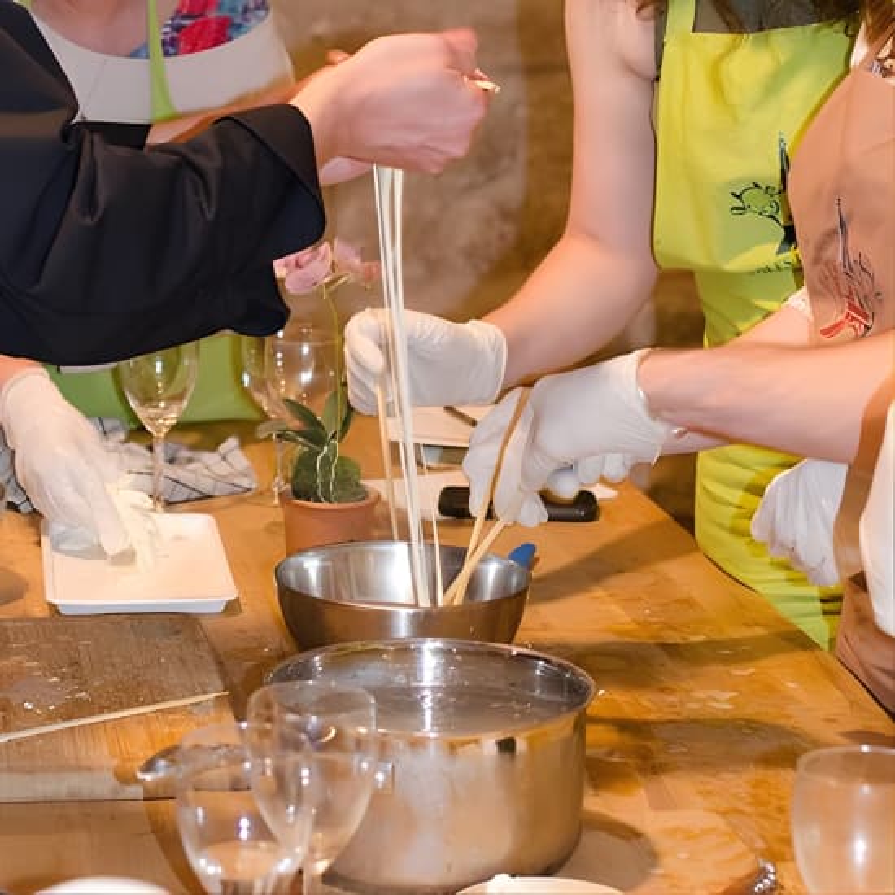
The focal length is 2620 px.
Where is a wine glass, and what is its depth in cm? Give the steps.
Pixel: (160, 396)
Edges: (155, 508), (165, 349)
Span in the image = √((165 − 155)² + (508 − 349)²) = 159 px
Actual span ≈ 16.4 cm
Distance from the camera = focal length × actual span ÷ span in the image = 2620 × 16.4 ÷ 159 = 270.2 cm
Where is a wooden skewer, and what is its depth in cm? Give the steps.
Pixel: (480, 518)
Edges: (456, 604), (526, 389)
Span in the image = √((526 − 456)² + (604 − 389)²) = 226 px
Actual span ≈ 19.5 cm
Distance from the camera = focal length × actual span ÷ span in the image = 2620 × 19.5 ÷ 226 = 226.1 cm
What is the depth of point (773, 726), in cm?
216.6
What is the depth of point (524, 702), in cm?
201.2
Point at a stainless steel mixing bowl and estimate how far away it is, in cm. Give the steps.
Pixel: (386, 596)
Edges: (279, 593), (526, 596)
Span in the image = √((526 − 279)² + (596 − 593)²) = 247 px
Actual span ≈ 21.1 cm
Distance from the camera = focal length × actual span ÷ span in the image = 2620 × 21.1 ÷ 247 = 223.8 cm
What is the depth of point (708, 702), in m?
2.214
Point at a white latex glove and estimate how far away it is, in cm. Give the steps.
Pixel: (563, 438)
Edges: (469, 488), (641, 397)
Span in the image = √((641 − 469)² + (488 − 397)²) = 195 px
Actual span ≈ 17.4 cm
Distance from the camera = focal length × actual span ÷ span in the image = 2620 × 17.4 ÷ 195 = 233.8 cm
